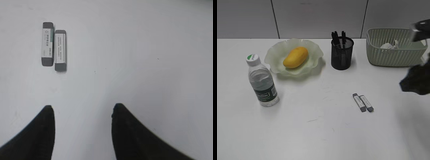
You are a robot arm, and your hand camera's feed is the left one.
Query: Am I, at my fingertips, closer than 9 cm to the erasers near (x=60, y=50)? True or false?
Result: false
